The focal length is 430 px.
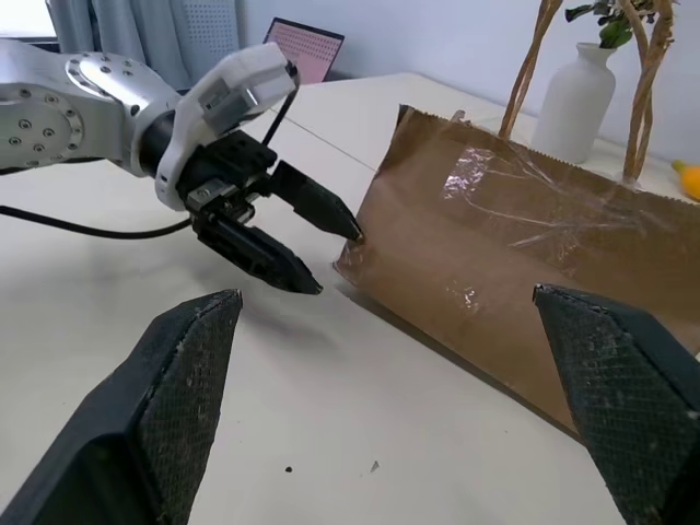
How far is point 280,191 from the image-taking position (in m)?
0.295

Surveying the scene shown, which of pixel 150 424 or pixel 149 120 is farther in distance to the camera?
pixel 149 120

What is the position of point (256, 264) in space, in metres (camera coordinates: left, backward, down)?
(0.050, -0.260, 0.003)

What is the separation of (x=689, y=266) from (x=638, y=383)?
181 mm

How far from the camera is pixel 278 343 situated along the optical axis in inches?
10.54

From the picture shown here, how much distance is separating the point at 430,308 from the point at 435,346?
2.8 centimetres

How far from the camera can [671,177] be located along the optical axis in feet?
1.841

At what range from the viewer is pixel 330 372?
0.837 feet

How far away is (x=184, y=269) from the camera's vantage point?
1.041ft

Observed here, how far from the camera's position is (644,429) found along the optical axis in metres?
0.066

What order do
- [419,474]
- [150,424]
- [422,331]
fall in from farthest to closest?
[422,331], [419,474], [150,424]

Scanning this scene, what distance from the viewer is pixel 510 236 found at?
24.7 cm

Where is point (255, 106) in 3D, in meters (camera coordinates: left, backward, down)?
(0.043, -0.217, -0.077)

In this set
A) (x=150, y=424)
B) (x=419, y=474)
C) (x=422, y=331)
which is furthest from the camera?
(x=422, y=331)

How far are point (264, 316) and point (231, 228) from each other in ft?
0.214

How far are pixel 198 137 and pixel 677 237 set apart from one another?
0.827 ft

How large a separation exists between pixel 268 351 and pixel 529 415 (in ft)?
0.512

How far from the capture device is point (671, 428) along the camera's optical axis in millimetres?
60

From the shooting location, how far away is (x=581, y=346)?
8.3cm

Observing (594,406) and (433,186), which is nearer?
(594,406)

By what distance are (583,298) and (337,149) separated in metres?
0.480

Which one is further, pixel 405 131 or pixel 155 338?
pixel 405 131

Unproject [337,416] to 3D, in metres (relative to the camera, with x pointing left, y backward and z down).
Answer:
(0.002, -0.232, 0.084)
